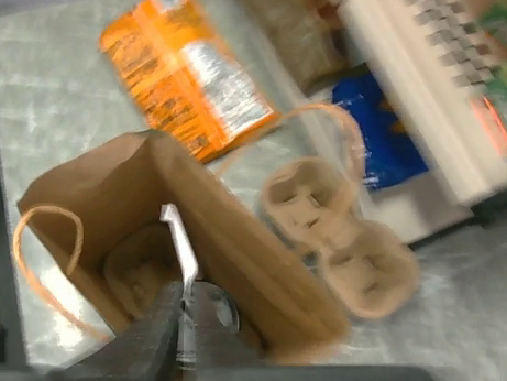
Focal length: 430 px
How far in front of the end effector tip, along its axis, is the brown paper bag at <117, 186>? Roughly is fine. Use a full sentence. In the gripper's forward direction, the gap from the tips to the brown paper bag at <117, 186> measures 18 centimetres.
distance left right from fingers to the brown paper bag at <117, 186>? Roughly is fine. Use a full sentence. The horizontal offset in the image from the tool tip to the brown paper bag at <117, 186> is 7 centimetres to the left.
